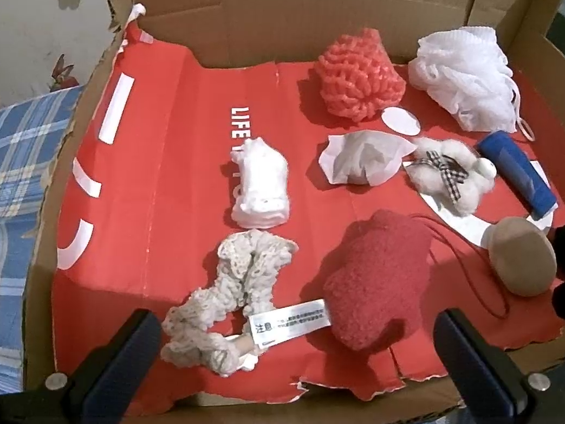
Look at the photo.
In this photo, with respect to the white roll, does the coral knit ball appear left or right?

right

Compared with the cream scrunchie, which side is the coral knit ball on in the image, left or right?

right

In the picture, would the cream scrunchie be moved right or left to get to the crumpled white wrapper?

right

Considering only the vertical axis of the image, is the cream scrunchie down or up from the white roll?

down

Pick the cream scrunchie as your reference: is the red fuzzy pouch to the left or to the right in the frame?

right

